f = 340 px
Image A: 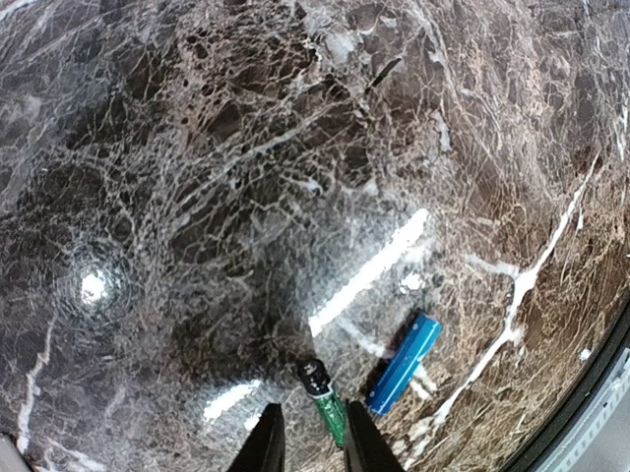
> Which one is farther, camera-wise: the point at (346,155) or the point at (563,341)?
point at (563,341)
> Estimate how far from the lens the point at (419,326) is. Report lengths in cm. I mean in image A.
11.8
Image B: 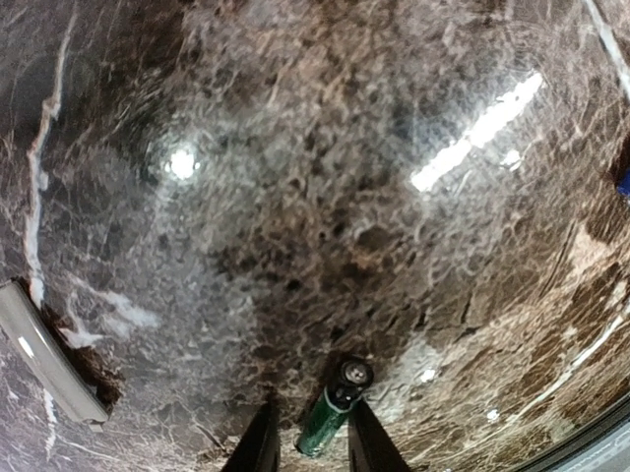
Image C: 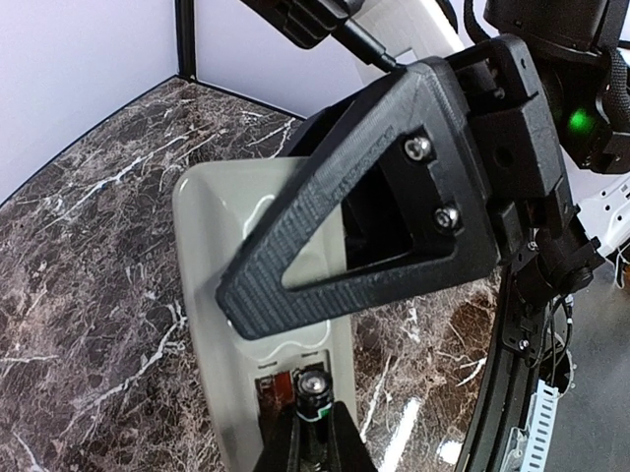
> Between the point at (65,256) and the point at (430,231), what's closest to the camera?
point at (430,231)
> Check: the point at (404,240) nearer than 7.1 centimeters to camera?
no
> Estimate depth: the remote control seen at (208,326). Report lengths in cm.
8.5
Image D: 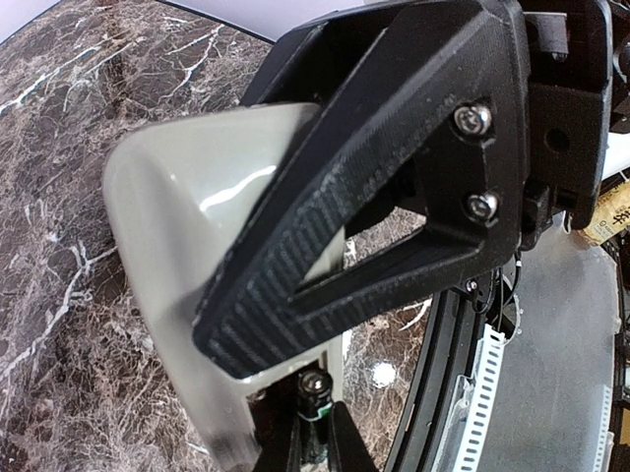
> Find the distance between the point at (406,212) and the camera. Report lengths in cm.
39.3
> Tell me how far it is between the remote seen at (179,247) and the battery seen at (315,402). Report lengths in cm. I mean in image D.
5.3
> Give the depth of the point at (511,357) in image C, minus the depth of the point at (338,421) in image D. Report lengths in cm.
27.4
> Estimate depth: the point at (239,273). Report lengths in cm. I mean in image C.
7.7
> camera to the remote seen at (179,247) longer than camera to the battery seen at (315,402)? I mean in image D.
no
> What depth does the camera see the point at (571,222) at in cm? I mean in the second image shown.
6.2
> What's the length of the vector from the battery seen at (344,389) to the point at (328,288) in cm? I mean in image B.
3.2
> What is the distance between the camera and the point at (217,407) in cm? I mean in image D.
6.9
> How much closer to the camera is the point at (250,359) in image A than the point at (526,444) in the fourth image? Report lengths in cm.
20.6
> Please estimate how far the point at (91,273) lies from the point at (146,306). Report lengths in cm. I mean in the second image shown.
1.7
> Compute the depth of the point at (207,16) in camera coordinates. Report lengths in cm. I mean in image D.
44.9
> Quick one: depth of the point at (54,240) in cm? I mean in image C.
36.4
